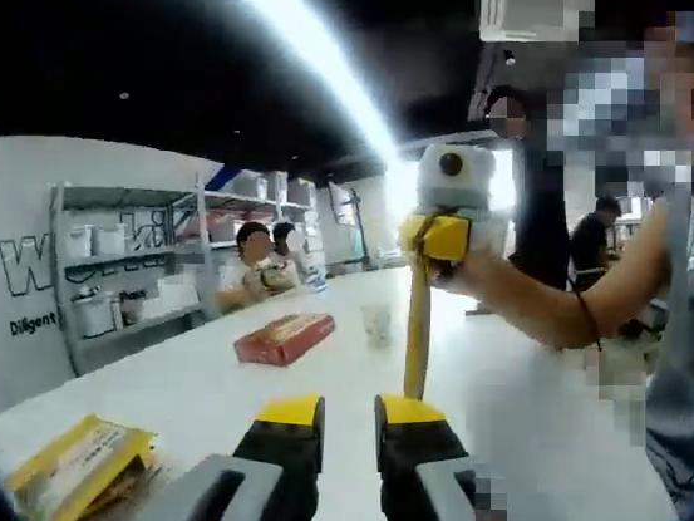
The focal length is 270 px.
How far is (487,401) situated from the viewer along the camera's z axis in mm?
276

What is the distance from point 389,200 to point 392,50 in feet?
10.47

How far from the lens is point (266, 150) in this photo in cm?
391.2

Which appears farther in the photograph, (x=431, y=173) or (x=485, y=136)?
(x=485, y=136)

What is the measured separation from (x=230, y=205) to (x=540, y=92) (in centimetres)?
472.9

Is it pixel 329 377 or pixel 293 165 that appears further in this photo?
pixel 293 165

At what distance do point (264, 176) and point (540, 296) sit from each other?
170.40 inches

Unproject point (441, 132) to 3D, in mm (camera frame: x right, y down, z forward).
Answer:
(1765, -2483, 4454)

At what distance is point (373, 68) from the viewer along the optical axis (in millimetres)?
2462

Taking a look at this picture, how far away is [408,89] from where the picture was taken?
2992 mm

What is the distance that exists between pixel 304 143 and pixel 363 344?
417.9 centimetres

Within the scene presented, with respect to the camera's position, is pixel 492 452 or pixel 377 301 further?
pixel 377 301

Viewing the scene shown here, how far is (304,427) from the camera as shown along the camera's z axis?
3.06 inches

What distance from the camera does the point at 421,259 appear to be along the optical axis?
5.74 inches

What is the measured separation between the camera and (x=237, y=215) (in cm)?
365.3

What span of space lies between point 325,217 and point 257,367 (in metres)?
5.00

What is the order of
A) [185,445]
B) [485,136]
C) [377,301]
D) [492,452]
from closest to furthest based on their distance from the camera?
[492,452] < [185,445] < [377,301] < [485,136]

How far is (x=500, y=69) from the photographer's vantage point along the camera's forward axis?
7.307 ft

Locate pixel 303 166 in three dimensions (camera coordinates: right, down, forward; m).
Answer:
(-0.876, -1.859, 4.981)

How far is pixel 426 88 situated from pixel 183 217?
3.57 metres

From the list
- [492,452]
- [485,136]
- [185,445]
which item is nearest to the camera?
[492,452]

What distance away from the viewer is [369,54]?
218.6 cm

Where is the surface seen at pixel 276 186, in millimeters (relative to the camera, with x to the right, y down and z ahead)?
(-1121, -1181, 4020)
